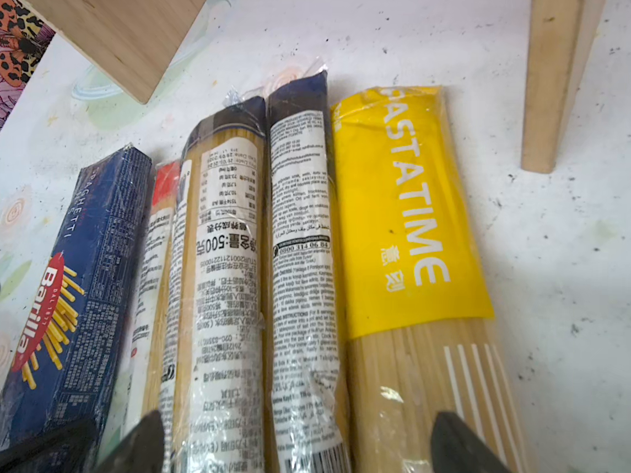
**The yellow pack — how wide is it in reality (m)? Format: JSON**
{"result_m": 0.065}

